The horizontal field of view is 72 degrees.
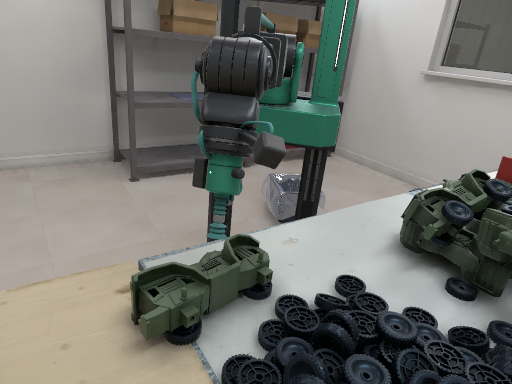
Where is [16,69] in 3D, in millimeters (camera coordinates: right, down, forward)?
(-1760, -900, 2593)

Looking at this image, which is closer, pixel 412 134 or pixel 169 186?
pixel 169 186

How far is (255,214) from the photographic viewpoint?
8.149 ft

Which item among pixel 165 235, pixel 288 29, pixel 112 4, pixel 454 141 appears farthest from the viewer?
pixel 288 29

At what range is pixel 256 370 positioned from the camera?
33.4cm

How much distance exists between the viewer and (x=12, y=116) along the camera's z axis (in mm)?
2686

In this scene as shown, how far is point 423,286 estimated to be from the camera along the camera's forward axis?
1.700 feet

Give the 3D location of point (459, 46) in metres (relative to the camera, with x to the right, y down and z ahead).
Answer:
(2.596, -1.856, 4.501)

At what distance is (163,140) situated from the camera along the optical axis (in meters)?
3.442

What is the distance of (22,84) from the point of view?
264.7cm

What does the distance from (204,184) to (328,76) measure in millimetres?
757

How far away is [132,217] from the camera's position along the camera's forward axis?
2.272m

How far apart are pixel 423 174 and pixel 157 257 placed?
128.53 inches

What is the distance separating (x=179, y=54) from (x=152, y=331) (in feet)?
10.631

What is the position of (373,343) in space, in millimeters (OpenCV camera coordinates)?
(123, 159, 369)

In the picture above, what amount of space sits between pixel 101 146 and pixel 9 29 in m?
1.050

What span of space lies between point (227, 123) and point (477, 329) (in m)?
0.377

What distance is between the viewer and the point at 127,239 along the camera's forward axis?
79.84 inches

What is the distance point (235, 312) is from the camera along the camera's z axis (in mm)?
431

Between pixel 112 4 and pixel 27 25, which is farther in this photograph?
pixel 112 4

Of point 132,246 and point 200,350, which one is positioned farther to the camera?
point 132,246

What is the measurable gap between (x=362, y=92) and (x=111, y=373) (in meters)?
3.809

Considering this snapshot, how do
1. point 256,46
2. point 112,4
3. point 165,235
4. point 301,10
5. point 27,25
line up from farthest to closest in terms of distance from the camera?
point 301,10 → point 112,4 → point 27,25 → point 165,235 → point 256,46
